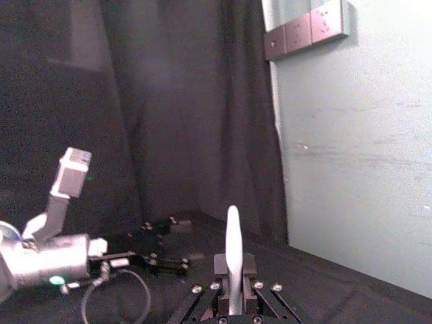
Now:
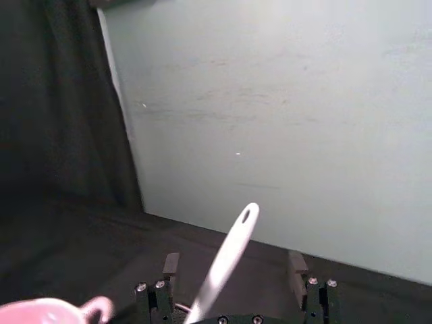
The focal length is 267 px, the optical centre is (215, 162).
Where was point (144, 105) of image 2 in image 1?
[305, 147]
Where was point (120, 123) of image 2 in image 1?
[278, 163]
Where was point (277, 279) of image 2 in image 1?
out of view
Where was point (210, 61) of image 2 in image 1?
[397, 103]
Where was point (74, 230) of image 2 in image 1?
[260, 265]
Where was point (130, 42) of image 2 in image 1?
[299, 87]
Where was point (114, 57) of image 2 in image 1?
[279, 102]
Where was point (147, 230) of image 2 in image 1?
[344, 281]
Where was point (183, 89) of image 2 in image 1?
[357, 132]
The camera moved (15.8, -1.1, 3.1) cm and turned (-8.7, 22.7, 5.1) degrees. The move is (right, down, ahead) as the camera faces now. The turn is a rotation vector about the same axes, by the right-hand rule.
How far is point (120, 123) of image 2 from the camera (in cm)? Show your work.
In image 1: (278, 163)
Lens distortion: small
Without the rotation = (278, 163) rotated by (8.7, -22.7, -5.1) degrees = (169, 121)
Disparity in x = 169 - 120 = 49 px
Pixels from centre = 169 - 215 = -46 px
Depth = (focal length * move right - pixels from centre * move ahead) / disparity = (267 * 15.8 - (-46) * 3.1) / 49 = (4218.6 - (-142.6)) / 49 = 4361.2 / 49 = 89.0 cm
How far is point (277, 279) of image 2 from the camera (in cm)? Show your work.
In image 1: out of view, so can't triangulate
Depth by eye: about 34.4 cm
